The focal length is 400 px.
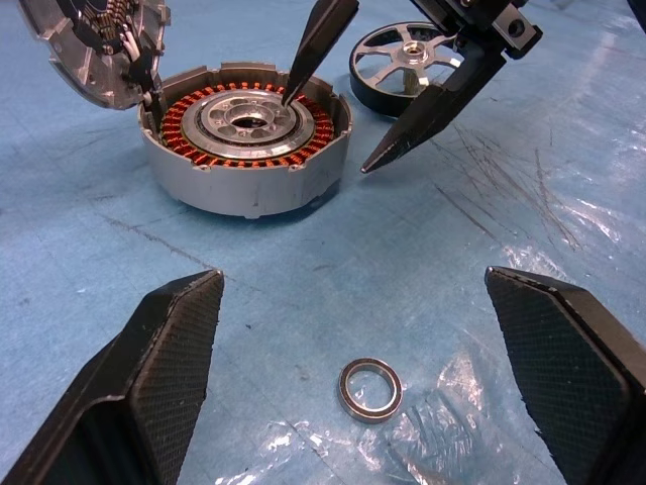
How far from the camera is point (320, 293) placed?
0.509ft

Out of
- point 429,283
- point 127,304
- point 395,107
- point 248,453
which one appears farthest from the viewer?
point 395,107

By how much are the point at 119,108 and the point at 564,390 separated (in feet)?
0.567

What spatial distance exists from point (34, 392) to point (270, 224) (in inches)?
4.01

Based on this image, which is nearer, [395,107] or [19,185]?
[19,185]

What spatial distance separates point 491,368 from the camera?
140mm

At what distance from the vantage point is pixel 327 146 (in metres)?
0.167

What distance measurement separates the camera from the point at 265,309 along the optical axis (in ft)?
0.484

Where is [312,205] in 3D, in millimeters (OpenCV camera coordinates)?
(-5, -20, 191)

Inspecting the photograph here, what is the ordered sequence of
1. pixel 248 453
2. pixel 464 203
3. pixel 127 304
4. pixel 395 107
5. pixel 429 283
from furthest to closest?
pixel 395 107
pixel 464 203
pixel 429 283
pixel 127 304
pixel 248 453

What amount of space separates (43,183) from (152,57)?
78mm

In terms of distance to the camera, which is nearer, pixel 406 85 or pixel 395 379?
pixel 395 379

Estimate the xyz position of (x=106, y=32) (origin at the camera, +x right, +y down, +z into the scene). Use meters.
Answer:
(-0.084, -0.083, 0.152)

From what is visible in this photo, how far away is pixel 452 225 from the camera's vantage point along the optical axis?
0.191 meters

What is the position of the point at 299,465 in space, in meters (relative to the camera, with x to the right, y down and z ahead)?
(-0.007, 0.062, 0.113)

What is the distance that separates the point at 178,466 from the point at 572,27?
0.555m

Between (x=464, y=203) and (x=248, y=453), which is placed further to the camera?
(x=464, y=203)

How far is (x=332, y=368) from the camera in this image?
134 mm

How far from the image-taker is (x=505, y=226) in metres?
0.194

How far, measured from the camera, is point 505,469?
11.7 cm

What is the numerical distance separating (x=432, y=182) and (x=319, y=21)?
99 millimetres

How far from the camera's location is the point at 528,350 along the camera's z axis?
87 mm

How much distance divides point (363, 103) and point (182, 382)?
0.233 meters
